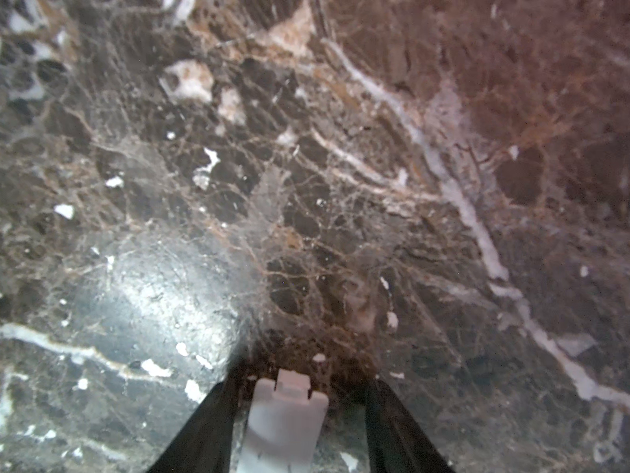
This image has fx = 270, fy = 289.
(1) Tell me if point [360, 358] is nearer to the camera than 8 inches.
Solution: yes
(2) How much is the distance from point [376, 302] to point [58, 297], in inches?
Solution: about 4.5 inches
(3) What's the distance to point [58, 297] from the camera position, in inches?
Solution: about 3.5 inches
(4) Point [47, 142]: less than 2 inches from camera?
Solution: no
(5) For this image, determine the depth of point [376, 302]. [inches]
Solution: about 3.7 inches
